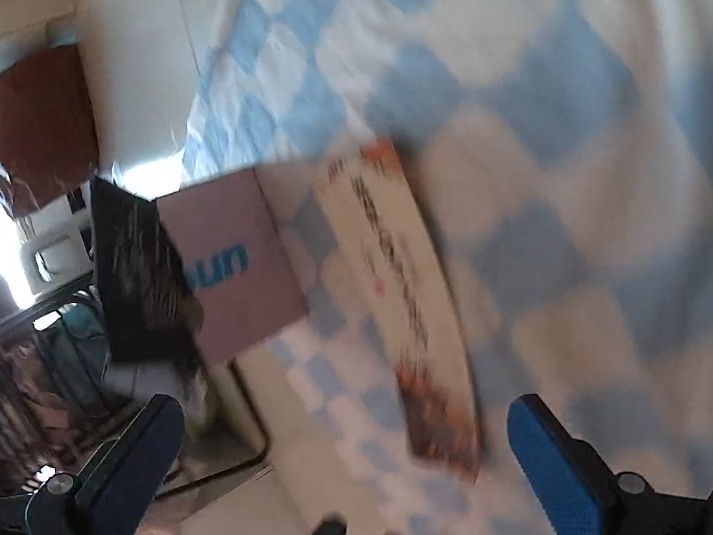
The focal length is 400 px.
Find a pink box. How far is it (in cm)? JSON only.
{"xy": [237, 268], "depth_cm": 33.6}
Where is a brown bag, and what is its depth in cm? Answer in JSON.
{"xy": [36, 125], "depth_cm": 80.1}
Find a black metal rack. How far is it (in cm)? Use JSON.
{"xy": [30, 372], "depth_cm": 77.4}
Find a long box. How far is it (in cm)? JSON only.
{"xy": [406, 300], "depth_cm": 26.8}
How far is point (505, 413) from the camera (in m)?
0.238
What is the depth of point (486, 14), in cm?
14.2
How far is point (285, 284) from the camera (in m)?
0.363
